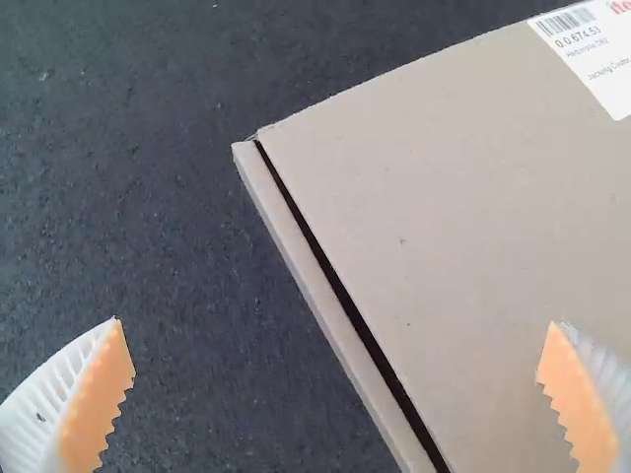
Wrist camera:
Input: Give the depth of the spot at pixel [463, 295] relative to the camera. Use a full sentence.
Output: In camera coordinates, the spot at pixel [463, 295] has a depth of 0.134 m.
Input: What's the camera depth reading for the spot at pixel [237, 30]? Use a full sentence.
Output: Looking through the camera, the spot at pixel [237, 30] is about 0.233 m away.
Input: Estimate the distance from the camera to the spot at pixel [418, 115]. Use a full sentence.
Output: The spot at pixel [418, 115] has a depth from the camera of 0.141 m.
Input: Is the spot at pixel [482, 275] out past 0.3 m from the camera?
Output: no
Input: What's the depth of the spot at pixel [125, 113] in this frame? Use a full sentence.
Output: The spot at pixel [125, 113] has a depth from the camera of 0.223 m.
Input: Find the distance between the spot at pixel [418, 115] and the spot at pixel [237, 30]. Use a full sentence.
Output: distance from the spot at pixel [418, 115] to the spot at pixel [237, 30] is roughly 0.133 m
